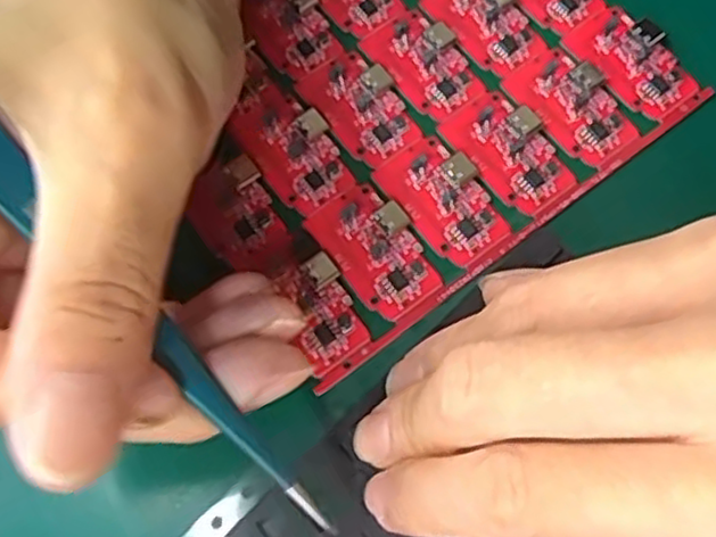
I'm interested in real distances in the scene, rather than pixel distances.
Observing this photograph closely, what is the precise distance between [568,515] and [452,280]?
8.2 centimetres

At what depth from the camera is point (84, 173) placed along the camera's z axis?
0.134 metres

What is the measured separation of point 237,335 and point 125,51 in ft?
0.188

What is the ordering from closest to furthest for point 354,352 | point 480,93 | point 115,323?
point 115,323 → point 354,352 → point 480,93

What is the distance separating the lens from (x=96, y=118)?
0.441 feet

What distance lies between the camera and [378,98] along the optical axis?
0.212m

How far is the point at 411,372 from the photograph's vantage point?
176mm

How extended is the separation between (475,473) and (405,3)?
145 millimetres

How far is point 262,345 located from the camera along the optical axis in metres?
0.154

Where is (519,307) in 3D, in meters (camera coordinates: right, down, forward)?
(0.030, 0.007, 0.145)

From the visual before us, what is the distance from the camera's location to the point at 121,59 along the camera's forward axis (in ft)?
0.453

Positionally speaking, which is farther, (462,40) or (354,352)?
(462,40)

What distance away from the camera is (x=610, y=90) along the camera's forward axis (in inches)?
8.10

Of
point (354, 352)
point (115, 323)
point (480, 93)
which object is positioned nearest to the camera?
point (115, 323)

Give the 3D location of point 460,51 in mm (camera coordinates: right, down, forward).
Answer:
(29, -61, 216)

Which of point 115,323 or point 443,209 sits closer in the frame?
point 115,323

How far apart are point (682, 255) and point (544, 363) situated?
3.0cm

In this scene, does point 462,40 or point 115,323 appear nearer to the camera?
point 115,323

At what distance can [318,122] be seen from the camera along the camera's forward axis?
21.1cm

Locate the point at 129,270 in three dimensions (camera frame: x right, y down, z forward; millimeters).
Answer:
(-38, 0, 132)

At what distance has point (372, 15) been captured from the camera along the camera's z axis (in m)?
0.223

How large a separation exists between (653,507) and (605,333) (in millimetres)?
27

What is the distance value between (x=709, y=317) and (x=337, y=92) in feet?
0.427
